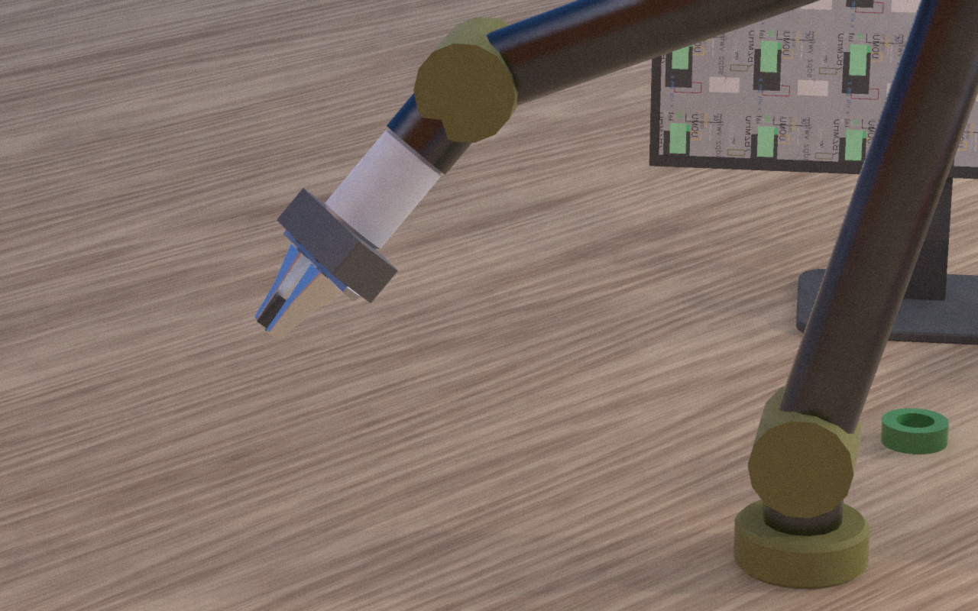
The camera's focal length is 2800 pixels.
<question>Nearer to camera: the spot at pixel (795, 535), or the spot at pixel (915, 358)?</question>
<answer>spot at pixel (795, 535)</answer>
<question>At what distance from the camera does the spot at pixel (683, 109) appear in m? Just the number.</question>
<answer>2.57</answer>
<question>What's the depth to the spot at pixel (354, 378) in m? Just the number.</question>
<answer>2.45</answer>
